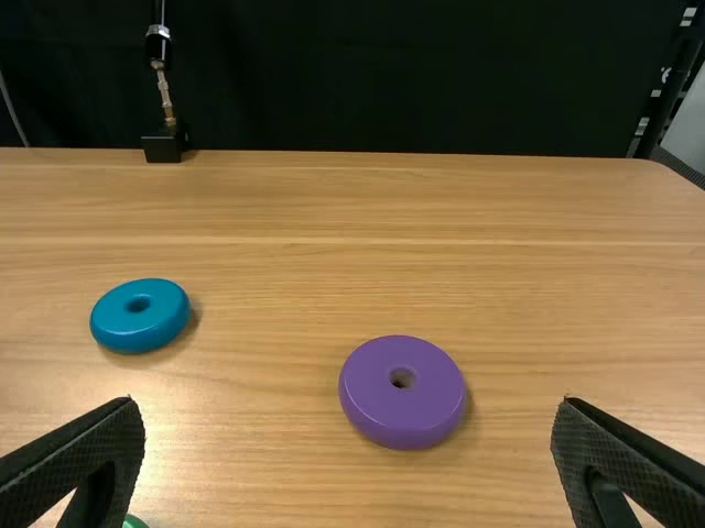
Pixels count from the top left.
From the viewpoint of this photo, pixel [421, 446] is 23.7 cm away.
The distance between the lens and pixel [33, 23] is 68.0 cm.
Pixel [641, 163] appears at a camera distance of 60.3 cm.
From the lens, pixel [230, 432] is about 25.1 cm away.
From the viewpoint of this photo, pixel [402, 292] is 35.9 cm away.
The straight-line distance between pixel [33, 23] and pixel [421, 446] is 85.5 cm.
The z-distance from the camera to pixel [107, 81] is 73.4 cm.
